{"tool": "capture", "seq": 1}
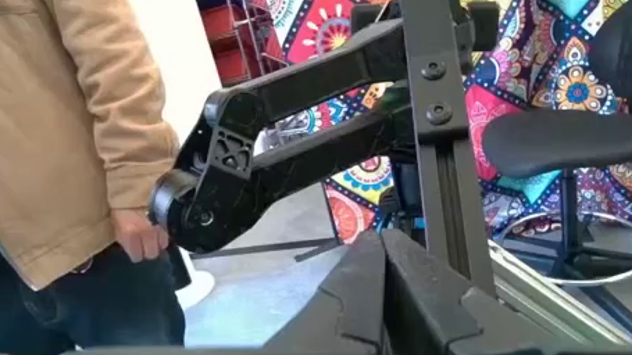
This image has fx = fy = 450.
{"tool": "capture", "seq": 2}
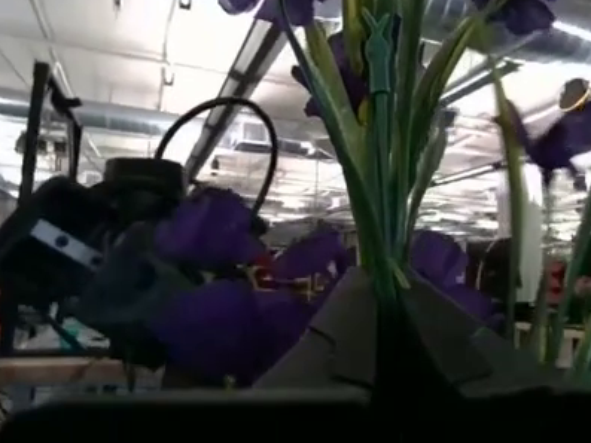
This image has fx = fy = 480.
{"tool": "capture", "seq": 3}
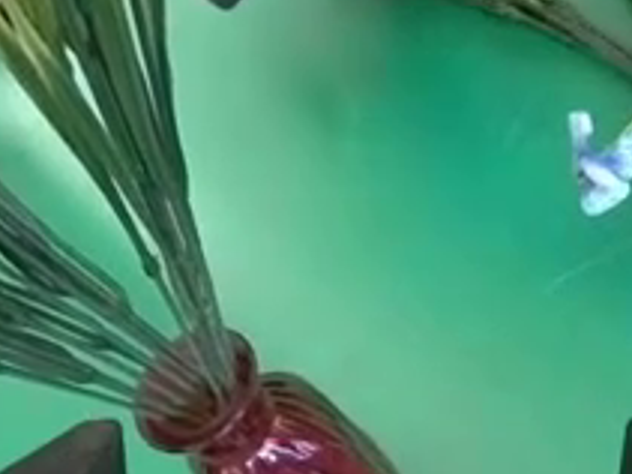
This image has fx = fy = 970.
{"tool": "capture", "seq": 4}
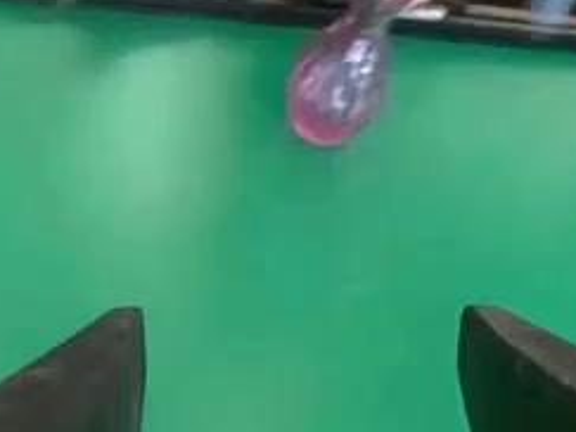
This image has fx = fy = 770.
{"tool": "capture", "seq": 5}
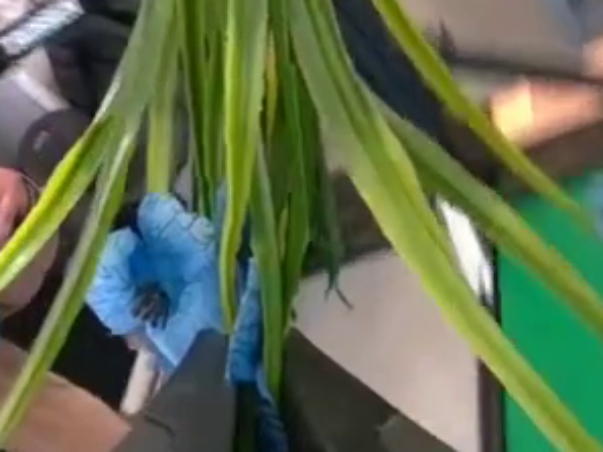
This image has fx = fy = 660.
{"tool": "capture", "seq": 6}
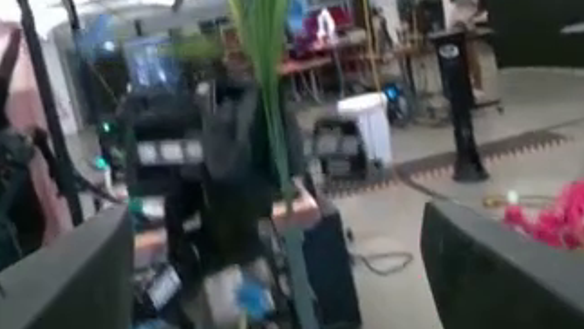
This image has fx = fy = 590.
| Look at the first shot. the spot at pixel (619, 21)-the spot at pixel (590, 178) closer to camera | The spot at pixel (619, 21). |
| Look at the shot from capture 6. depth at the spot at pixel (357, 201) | 4.4 metres. |
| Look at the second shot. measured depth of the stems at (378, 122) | 0.1 metres. |
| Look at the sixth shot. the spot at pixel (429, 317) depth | 2.7 metres. |
